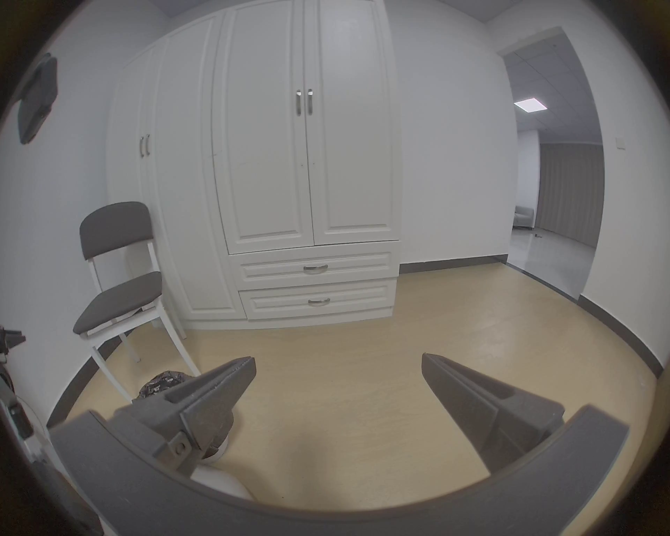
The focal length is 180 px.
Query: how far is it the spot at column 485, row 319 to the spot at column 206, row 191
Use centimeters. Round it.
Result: about 160 cm
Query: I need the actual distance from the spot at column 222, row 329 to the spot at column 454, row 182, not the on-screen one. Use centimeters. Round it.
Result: about 199 cm
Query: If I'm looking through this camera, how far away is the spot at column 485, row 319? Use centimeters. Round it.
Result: about 87 cm
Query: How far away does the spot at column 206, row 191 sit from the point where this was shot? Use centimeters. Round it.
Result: about 64 cm
